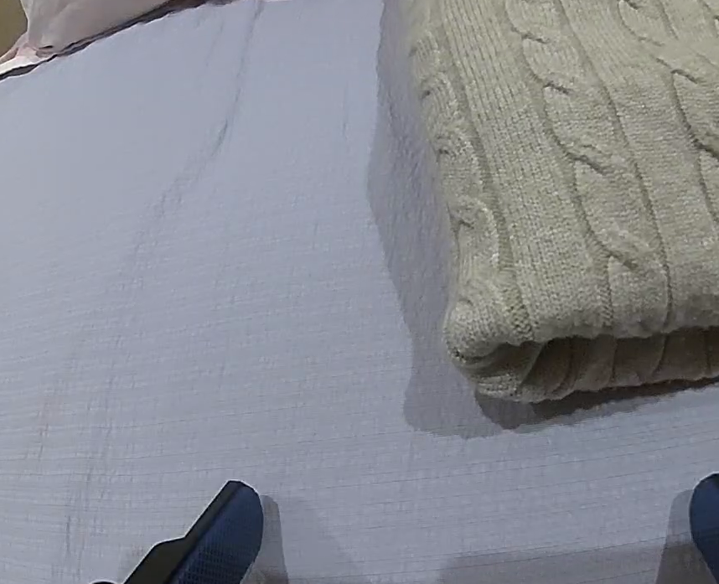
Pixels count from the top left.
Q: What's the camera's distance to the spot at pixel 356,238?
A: around 15.0 cm
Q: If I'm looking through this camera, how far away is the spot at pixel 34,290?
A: around 16.3 cm
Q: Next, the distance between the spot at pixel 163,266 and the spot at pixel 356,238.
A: around 6.3 cm
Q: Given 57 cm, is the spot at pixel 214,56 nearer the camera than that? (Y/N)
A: Y
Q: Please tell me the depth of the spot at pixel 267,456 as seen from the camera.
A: around 12.4 cm
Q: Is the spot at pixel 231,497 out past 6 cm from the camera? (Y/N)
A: Y
